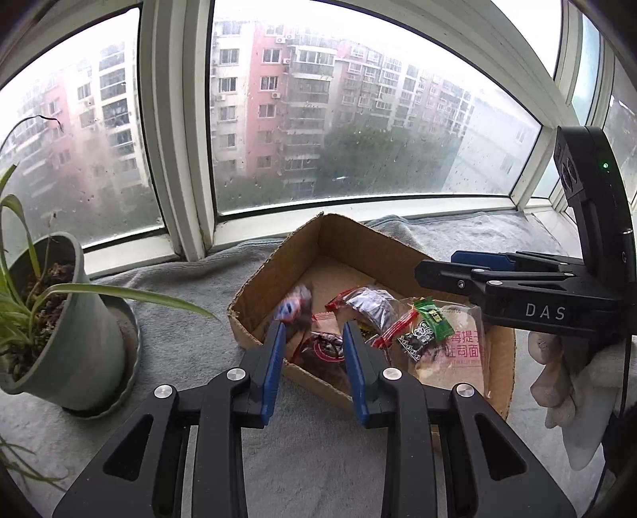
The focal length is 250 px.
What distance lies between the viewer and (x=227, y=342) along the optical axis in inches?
8.70

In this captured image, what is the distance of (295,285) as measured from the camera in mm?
275

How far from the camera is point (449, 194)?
469 mm

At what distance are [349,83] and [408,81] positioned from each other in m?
0.09

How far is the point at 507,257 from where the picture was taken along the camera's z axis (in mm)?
151

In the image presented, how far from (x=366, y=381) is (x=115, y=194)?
31.8 centimetres

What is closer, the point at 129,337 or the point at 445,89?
the point at 129,337

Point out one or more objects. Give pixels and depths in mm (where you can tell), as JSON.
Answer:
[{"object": "open cardboard box", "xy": [279, 271], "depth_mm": 238}, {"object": "potted plant", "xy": [52, 319]}]

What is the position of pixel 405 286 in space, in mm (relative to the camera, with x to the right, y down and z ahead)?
(110, 26, 280)

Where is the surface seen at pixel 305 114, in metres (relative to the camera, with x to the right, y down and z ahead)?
(-0.010, -0.177, 0.251)

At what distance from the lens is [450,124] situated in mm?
325

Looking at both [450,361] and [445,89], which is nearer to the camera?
[450,361]

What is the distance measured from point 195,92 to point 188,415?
0.742 feet

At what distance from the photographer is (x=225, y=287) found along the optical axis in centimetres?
26.4

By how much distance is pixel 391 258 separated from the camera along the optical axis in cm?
27.3

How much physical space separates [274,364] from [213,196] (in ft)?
0.83

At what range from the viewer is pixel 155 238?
0.893 feet

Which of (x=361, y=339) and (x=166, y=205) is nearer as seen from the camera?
(x=361, y=339)
